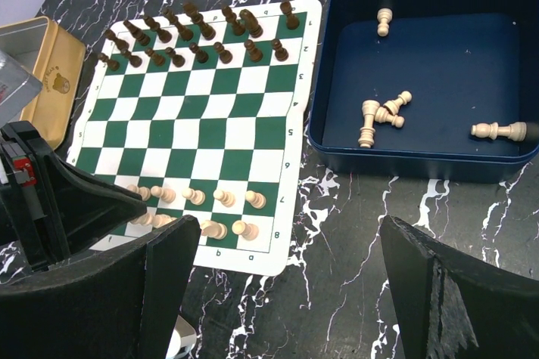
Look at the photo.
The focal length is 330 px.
<question>How far ahead of your fingertips is the board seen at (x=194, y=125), counting only the way the gripper faces?</question>
<answer>0.231 m</answer>
<question>In the left-right direction, how far is the blue tray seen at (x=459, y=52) from the fingers?</question>
<answer>0.169 m right</answer>
<question>Along the line the hand is pointing, how far ahead of the fingertips does the blue tray lie?</question>
<answer>0.234 m</answer>
<question>Please say whether the board lies to the right of the robot's hand.</question>
<answer>Nope</answer>
